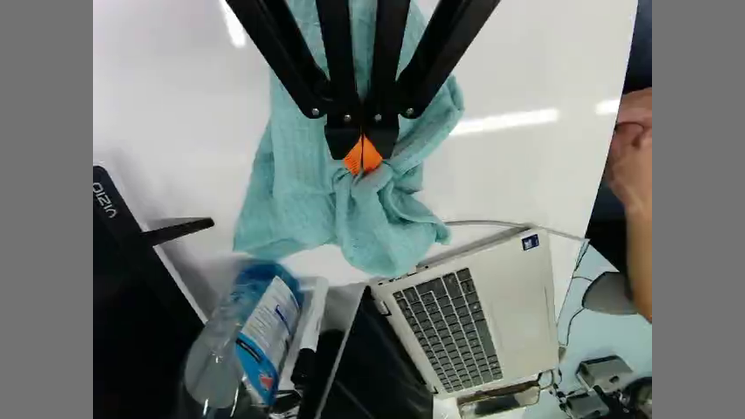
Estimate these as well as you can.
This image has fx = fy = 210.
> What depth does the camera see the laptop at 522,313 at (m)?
Along the camera's viewing axis, the laptop at 522,313 is 0.292 meters out.
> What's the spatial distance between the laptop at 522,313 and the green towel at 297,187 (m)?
The real-world distance between the laptop at 522,313 and the green towel at 297,187 is approximately 0.347 meters.
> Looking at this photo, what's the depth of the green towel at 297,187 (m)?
The depth of the green towel at 297,187 is 0.198 meters.
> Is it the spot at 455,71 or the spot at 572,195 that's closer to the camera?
Out of the spot at 455,71 and the spot at 572,195, closest to the camera is the spot at 455,71.
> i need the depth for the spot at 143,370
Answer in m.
In camera coordinates, the spot at 143,370 has a depth of 0.184 meters.
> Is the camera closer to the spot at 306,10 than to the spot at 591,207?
Yes
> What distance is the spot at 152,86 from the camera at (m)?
From where the picture was taken, the spot at 152,86 is about 0.188 meters away.
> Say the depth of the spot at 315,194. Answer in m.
Seen from the camera, the spot at 315,194 lies at a depth of 0.199 meters.
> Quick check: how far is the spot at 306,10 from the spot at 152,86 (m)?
Measured in 3D, the distance from the spot at 306,10 to the spot at 152,86 is 0.160 meters.
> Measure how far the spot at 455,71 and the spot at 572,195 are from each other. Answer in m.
A string stretched from the spot at 455,71 to the spot at 572,195 would measure 0.193 meters.
